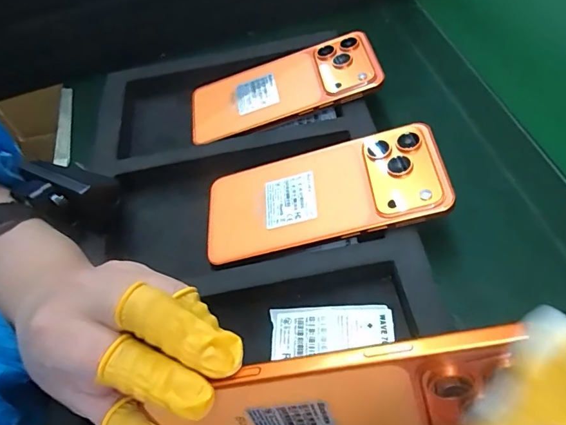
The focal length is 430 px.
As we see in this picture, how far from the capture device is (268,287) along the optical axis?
0.887 feet

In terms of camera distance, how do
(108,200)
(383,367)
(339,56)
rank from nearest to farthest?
(383,367)
(108,200)
(339,56)

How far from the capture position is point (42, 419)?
9.03 inches

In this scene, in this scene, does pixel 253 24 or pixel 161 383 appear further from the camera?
pixel 253 24

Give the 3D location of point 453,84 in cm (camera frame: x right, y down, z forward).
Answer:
(15.8, -11.7, 38.8)

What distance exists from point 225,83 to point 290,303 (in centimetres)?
22.2

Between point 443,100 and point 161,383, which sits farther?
point 443,100

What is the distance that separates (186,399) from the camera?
0.159 metres

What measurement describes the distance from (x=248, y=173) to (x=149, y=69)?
0.571 ft

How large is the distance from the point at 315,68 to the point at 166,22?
189 millimetres

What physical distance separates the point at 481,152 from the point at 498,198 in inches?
1.84

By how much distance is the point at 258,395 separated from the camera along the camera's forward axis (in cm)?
17.2

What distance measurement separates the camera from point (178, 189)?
338mm

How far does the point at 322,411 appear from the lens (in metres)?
0.176

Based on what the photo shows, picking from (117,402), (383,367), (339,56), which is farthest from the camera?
(339,56)

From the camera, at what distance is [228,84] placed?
0.393 meters

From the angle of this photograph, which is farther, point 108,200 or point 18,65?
point 18,65

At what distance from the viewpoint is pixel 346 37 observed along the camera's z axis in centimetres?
37.0

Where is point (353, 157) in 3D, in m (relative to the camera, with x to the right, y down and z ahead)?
(0.050, -0.039, 0.298)

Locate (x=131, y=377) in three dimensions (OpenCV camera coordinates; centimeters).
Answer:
(-5.6, 6.2, 16.4)

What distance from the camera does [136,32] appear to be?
0.458 meters

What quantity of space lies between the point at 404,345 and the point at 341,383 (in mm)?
29

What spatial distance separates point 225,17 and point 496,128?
295 mm
